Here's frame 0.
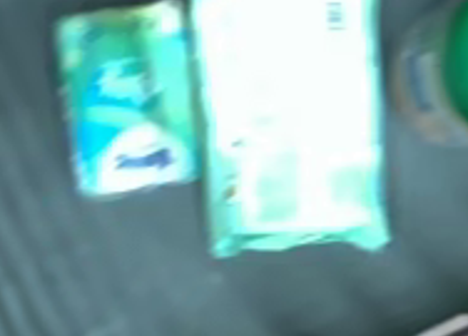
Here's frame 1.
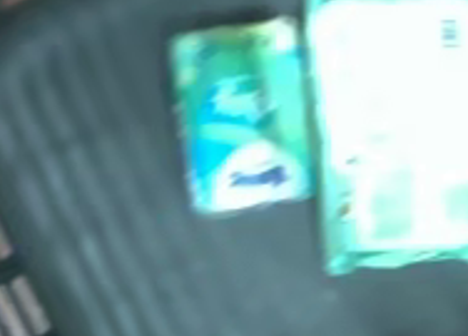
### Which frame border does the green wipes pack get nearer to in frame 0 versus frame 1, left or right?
Left

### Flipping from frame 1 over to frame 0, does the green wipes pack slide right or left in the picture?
Left

